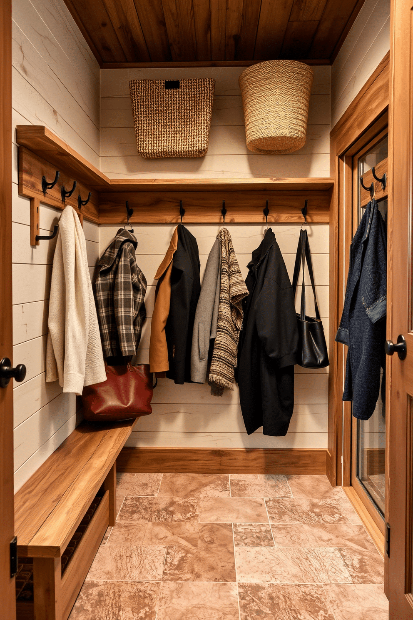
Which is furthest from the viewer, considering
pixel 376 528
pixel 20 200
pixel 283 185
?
pixel 283 185

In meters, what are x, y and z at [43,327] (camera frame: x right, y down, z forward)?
(-0.67, 0.07, 1.79)

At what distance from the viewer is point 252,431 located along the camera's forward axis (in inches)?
97.2

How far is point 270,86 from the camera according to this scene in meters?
2.20

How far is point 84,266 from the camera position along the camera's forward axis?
1841 mm

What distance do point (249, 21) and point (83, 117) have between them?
974 millimetres

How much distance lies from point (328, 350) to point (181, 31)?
6.41 feet

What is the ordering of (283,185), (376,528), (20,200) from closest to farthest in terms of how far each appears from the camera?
1. (20,200)
2. (376,528)
3. (283,185)

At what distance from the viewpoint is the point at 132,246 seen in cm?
246

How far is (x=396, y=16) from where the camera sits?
4.32 ft

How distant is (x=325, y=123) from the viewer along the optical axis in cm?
257

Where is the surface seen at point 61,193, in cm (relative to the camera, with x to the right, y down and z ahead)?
(-65, -52, 193)

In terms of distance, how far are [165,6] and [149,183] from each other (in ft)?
2.73

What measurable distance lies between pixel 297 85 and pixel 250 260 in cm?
98

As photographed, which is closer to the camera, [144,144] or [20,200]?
[20,200]

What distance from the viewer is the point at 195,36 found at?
2303 mm

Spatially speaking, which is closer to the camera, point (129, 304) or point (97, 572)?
point (97, 572)

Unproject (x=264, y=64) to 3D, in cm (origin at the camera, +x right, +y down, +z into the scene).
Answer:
(30, -125, 220)

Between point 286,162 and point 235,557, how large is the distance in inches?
83.5

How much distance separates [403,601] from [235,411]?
59.6 inches

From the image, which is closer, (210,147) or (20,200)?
(20,200)

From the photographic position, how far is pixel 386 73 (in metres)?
1.65

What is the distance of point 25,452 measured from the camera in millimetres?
1624
